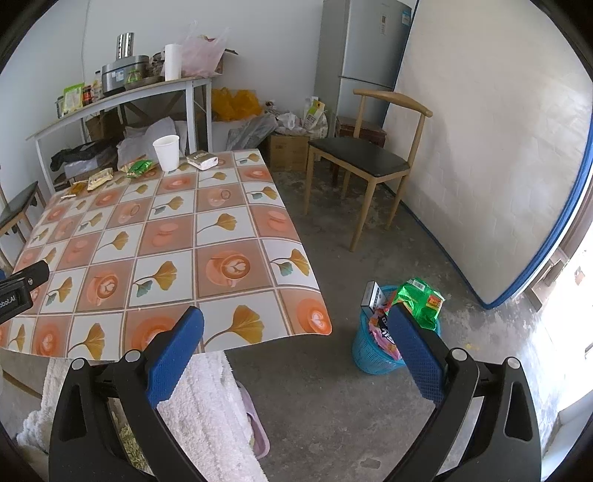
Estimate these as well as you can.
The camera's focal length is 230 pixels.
**Question:** Give me the range from the camera to the cup seen at (167,152). A rough figure will do.
**Answer:** 19 in

**Question:** Work out how far point (433,251) is from the camera's viewpoint. A rough figure will do.
**Answer:** 44 in

**Question:** Has point (99,276) got more than 7 in of space between it and the camera?
**Answer:** Yes

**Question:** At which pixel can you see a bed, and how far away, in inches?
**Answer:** This photo doesn't show any bed.

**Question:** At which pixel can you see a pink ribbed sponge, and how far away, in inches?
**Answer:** I can't find the pink ribbed sponge in this picture.

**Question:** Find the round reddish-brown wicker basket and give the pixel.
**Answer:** I can't find the round reddish-brown wicker basket in this picture.

